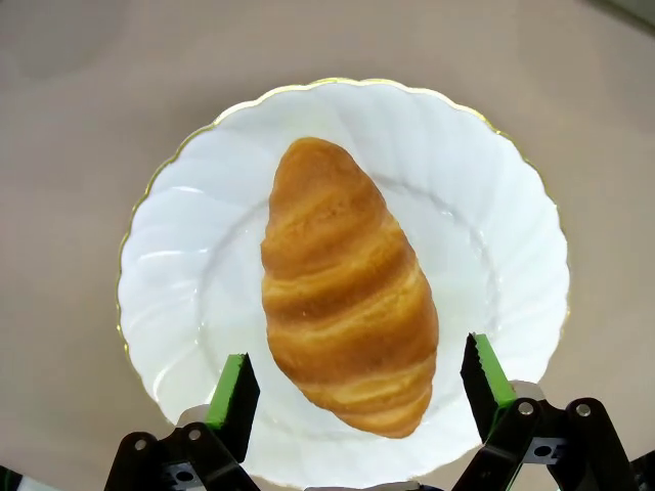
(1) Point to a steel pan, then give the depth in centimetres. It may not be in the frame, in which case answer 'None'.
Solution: None
(2) Does the photo show a plate? (Y/N)
Solution: Y
(3) At which pixel can you see the bread, and how far away, in centimetres? It may not be in the frame, in which case answer 'None'.
Solution: column 344, row 286, 12.4 cm
